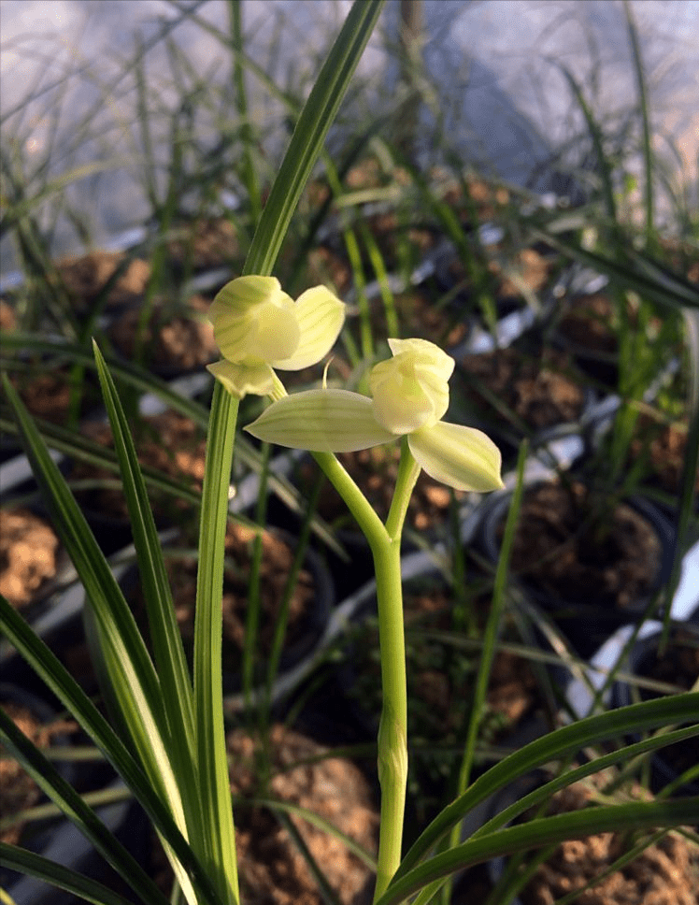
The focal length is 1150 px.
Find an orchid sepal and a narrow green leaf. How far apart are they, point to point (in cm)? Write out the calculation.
Orchid sepal: at (321, 423), depth ~ 23.8 cm
Narrow green leaf: at (154, 586), depth ~ 26.7 cm
Gap in the image plane ~ 5.4 cm
Depth gap = 26.7 - 23.8 = 2.9 cm
Straight-line distance = sqrt(gap in the image plane**2 + depth gap**2) = sqrt(5.4**2 + 2.9**2) = 6.1 cm
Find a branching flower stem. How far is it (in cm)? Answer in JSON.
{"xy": [389, 644], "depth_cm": 25.5}
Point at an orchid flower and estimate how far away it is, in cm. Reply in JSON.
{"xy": [390, 418], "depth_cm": 23.8}
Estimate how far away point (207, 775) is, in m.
0.272
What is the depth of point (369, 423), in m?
0.241
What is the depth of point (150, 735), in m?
0.282
